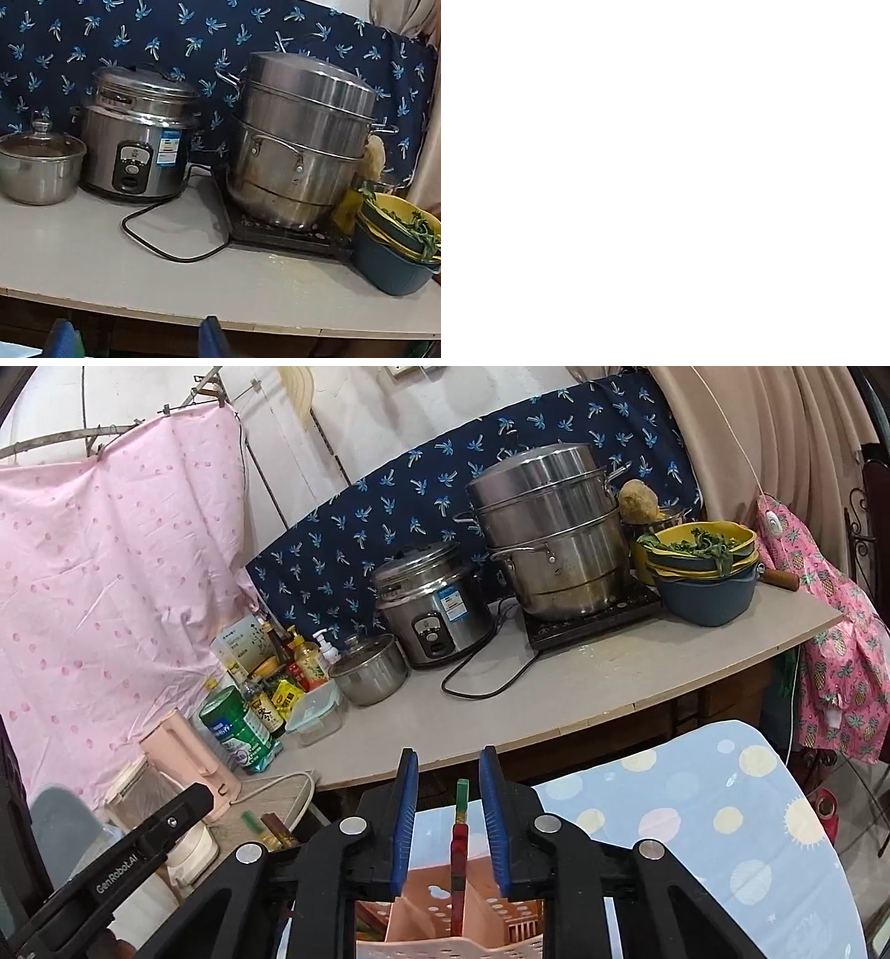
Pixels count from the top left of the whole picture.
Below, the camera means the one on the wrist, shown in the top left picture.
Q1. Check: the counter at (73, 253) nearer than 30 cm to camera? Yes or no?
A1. No

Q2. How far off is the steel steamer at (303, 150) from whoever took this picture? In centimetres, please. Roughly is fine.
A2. About 66 cm

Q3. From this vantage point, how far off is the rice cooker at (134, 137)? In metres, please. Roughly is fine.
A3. About 0.71 m

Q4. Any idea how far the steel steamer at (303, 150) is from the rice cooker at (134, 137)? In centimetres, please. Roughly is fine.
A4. About 32 cm

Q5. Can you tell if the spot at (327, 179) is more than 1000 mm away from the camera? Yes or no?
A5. No

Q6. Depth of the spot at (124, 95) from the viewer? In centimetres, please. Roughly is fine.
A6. About 70 cm

